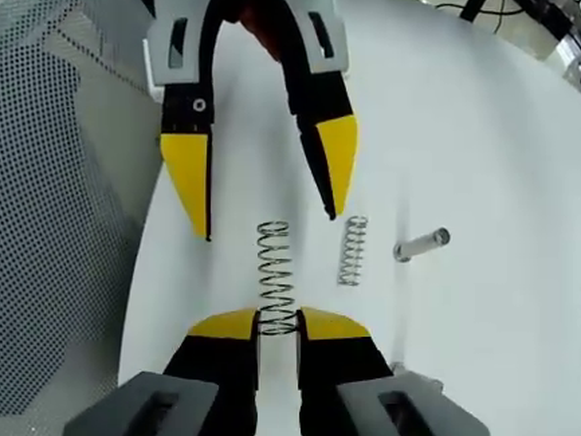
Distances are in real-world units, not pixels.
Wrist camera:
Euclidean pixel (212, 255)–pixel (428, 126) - 24 cm
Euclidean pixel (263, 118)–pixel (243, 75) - 6 cm
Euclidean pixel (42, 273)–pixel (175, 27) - 18 cm
